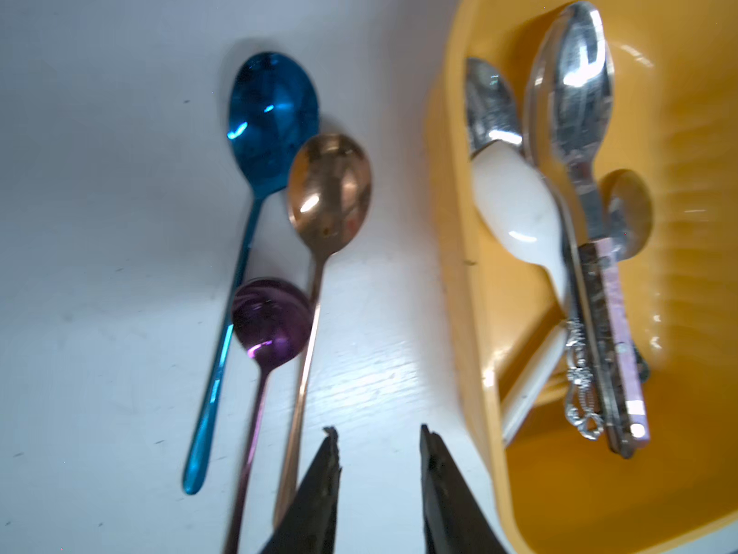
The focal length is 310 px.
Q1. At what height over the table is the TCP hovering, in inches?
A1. 3.2

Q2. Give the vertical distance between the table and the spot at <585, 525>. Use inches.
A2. 1.7

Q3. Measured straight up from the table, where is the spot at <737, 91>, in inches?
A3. 1.5

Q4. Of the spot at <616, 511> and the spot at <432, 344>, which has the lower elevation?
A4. spot at <432, 344>

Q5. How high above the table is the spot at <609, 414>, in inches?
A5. 1.2

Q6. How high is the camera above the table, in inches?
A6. 6.5

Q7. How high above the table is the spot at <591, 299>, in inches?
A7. 1.0

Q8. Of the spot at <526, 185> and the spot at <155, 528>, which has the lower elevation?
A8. spot at <155, 528>

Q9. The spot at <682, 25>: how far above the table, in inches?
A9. 0.9

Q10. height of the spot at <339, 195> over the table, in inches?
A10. 0.7

